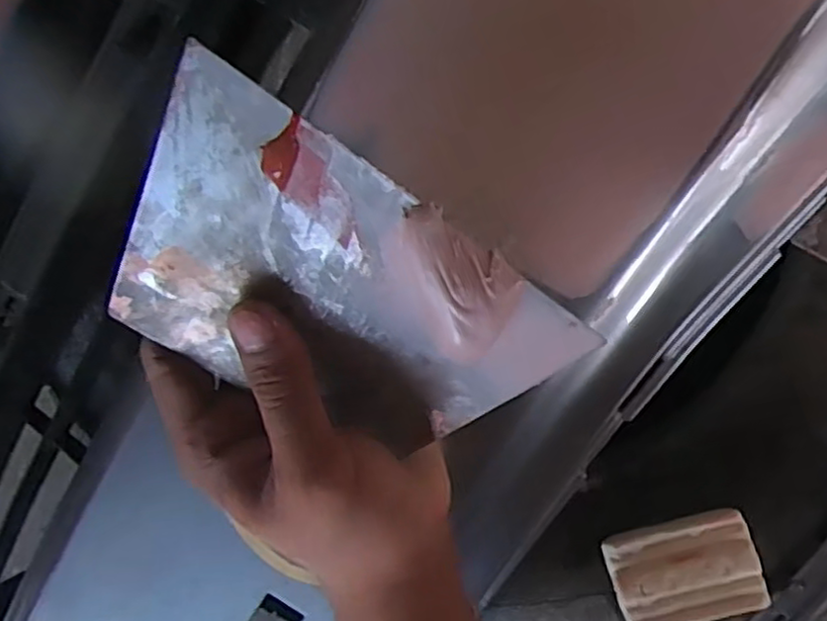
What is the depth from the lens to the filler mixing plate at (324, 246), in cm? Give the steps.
Edges: (181, 56), (601, 346)
Physical size across the view ≈ 16.1 cm
Apparent size = √((601 − 181)² + (346 − 56)²) = 510 px
Focal length ≈ 710 px
Depth = focal length × physical size ÷ apparent size = 710 × 16.1 ÷ 510 = 22.4 cm
